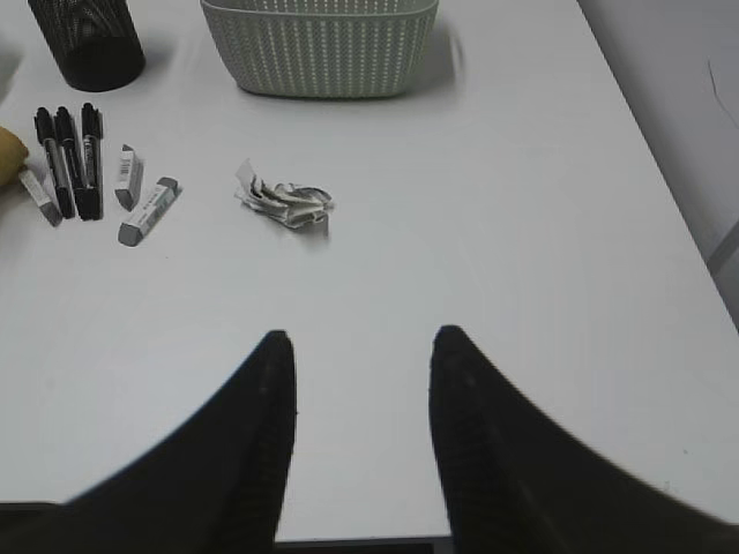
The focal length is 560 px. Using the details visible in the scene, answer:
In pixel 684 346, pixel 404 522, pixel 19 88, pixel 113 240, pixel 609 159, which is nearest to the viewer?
pixel 404 522

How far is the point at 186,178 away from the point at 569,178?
1.013 ft

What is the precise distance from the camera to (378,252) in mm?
413

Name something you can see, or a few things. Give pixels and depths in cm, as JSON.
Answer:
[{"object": "basket", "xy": [318, 47], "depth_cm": 47.1}]

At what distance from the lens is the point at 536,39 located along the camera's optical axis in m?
0.575

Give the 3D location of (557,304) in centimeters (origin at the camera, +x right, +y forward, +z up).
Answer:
(12.7, 38.8, -3.3)

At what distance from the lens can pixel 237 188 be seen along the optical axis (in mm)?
453

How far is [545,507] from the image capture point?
6.2 centimetres

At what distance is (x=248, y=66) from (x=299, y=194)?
146mm

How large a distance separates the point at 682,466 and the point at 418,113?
33.7cm

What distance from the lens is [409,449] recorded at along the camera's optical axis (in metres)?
0.329

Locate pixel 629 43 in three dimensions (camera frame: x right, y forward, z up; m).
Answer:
(0.254, 0.562, 0.209)

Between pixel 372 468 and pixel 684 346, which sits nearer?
pixel 372 468

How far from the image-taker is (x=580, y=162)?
471 millimetres

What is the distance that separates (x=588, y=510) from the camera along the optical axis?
0.061 m

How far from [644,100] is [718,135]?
98 mm

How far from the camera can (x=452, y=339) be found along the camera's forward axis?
112 millimetres
